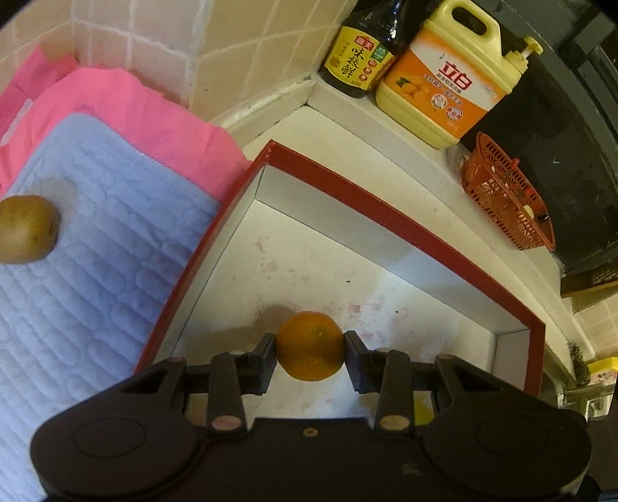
<question>Distance of the point at (485,209) from the lens? Use a full sentence.</question>
<answer>The camera is separated from the point at (485,209) by 37.7 centimetres.</answer>
<question>Is the yellow detergent jug at (448,81) located more distant from the camera compared to the blue quilted mat at (97,251)?</question>
<answer>yep</answer>
<question>What's the as-the-crow-flies distance from the orange basket at (506,197) to the red-rimmed box at (406,228)? Use a full sentence.</question>
<answer>The direct distance between the orange basket at (506,197) and the red-rimmed box at (406,228) works out to 26.6 centimetres.</answer>
<question>Check whether the distance from the camera to the orange basket at (506,197) is below 61 centimetres.</question>
<answer>yep</answer>
<question>depth of the soy sauce bottle at (363,50)
Use a full sentence.</question>
<answer>The image puts the soy sauce bottle at (363,50) at a depth of 29.3 centimetres.</answer>
